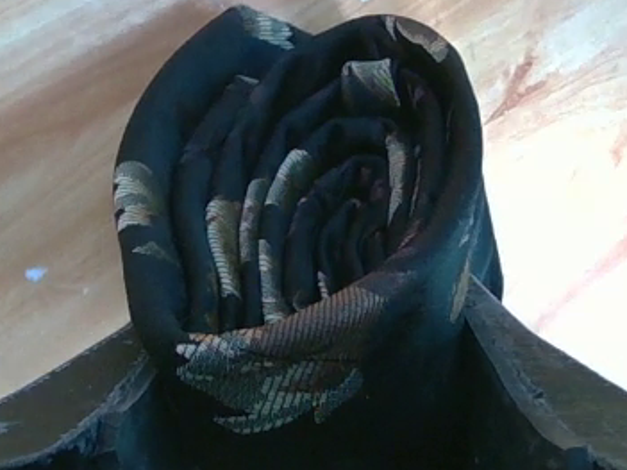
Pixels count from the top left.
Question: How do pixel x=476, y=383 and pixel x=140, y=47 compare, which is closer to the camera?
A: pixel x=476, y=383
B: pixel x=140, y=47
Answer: A

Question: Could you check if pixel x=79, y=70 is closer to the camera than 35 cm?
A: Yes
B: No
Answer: A

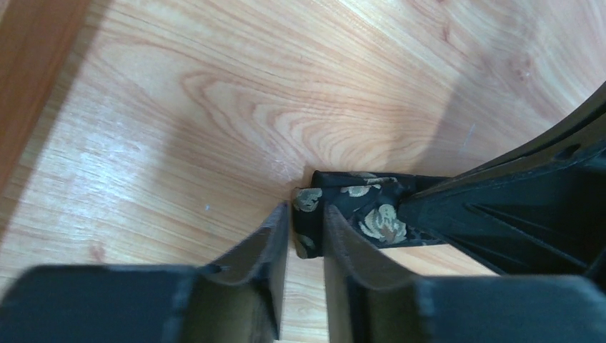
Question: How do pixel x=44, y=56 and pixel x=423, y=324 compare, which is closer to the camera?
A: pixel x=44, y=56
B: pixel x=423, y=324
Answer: B

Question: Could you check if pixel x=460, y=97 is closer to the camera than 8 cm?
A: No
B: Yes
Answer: A

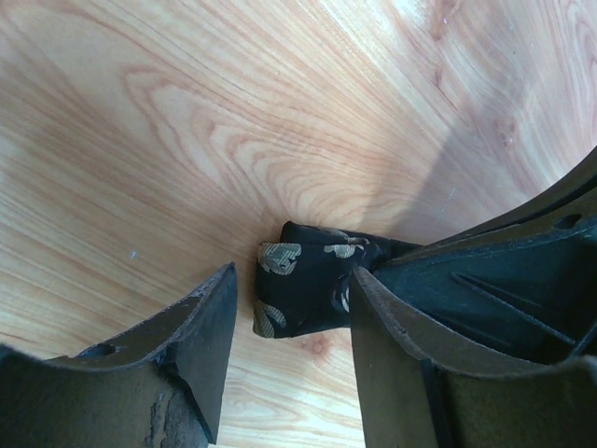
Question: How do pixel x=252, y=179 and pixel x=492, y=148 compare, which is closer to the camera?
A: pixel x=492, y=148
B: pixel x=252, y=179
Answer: B

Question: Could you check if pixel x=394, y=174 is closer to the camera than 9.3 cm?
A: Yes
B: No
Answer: B

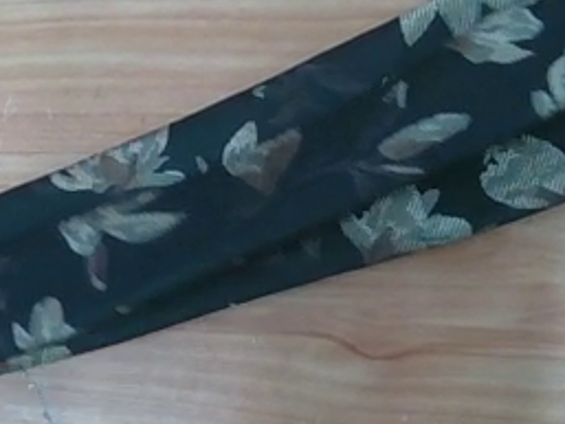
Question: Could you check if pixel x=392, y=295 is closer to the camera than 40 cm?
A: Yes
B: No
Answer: A

